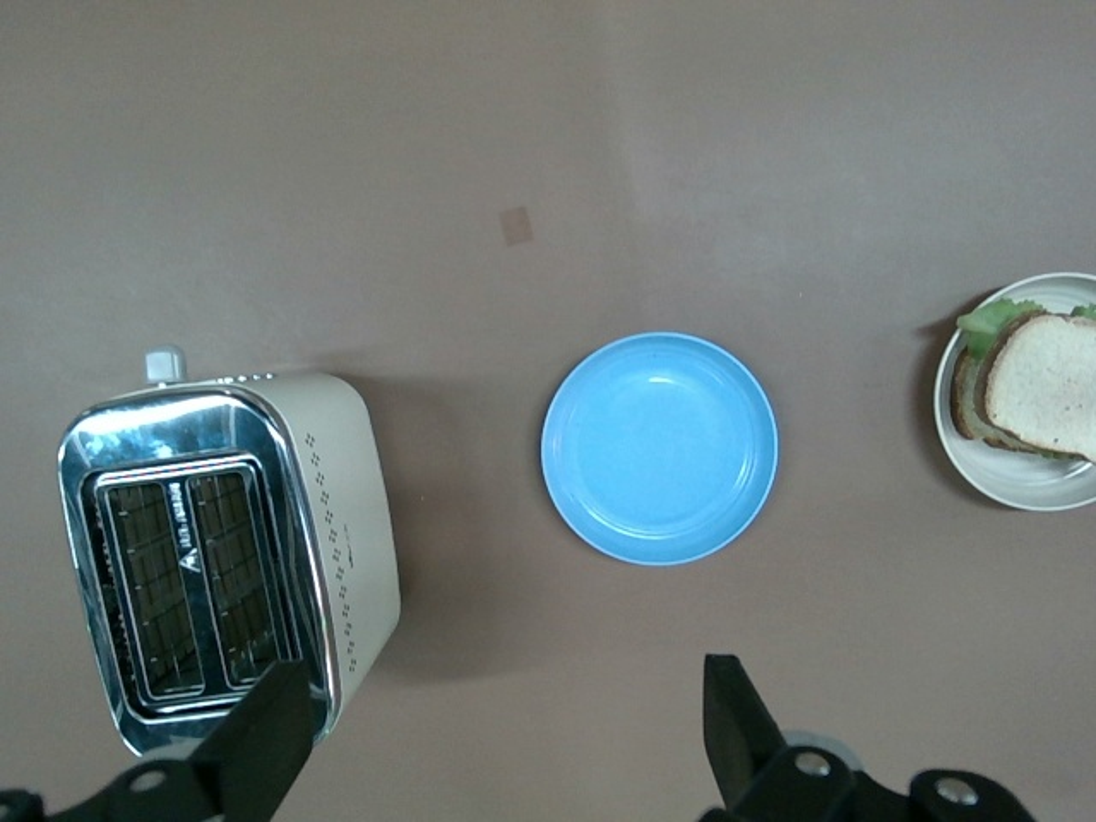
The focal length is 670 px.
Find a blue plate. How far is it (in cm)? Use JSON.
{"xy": [660, 427], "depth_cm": 57.2}
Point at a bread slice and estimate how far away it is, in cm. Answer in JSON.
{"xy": [1036, 377], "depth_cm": 52.3}
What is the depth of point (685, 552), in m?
0.576
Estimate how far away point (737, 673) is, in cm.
13.7
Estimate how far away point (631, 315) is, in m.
0.572
